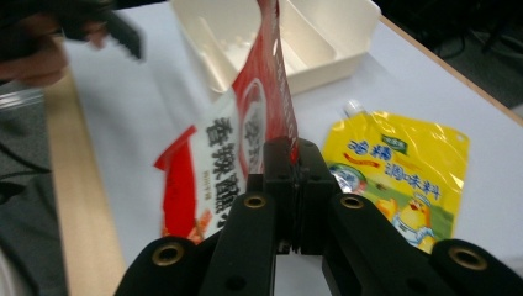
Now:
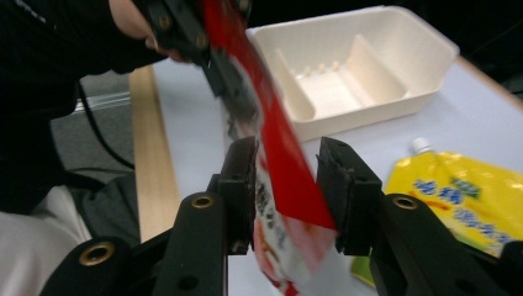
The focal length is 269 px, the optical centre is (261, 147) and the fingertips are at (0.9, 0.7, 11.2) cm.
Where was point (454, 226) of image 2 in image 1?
[384, 181]
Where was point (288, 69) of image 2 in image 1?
[213, 38]
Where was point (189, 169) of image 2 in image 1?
[115, 165]
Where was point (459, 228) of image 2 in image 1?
[388, 183]
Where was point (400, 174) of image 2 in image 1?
[335, 138]
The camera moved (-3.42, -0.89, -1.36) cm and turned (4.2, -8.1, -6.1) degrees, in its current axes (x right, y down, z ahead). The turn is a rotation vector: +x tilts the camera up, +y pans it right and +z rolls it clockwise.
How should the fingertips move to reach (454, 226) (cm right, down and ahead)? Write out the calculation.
In image 1: (384, 181)
Lens distortion: small, but the parallax is too slight for a reliable depth
Depth by eye ≈ 26.5 cm
Right of the camera ≈ 19.3 cm
Down from the camera ≈ 7.8 cm
Offset = (right, down, depth) - fingertips = (19.3, 7.8, 26.5) - (0.9, 0.7, 11.2) = (18.4, 7.1, 15.3) cm
If I closed now, would that point be between the fingertips? no
